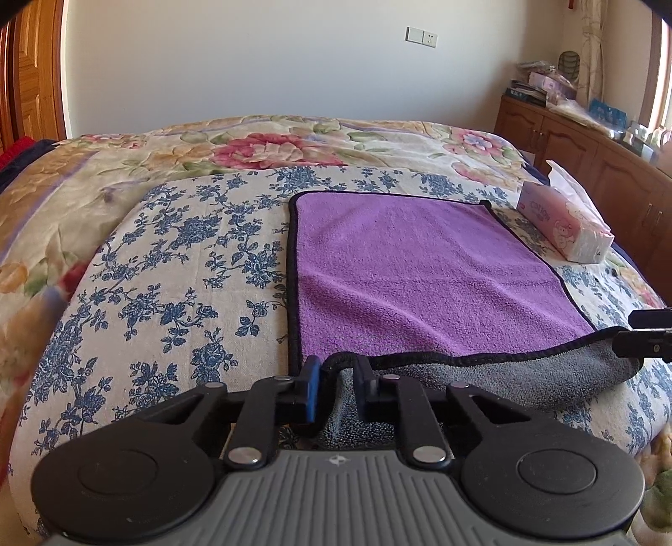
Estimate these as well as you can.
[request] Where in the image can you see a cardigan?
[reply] Can't see any cardigan.
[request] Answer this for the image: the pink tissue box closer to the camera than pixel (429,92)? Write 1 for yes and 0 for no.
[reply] 1
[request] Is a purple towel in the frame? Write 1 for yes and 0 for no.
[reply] 1
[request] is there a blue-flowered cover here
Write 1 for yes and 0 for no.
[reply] 1
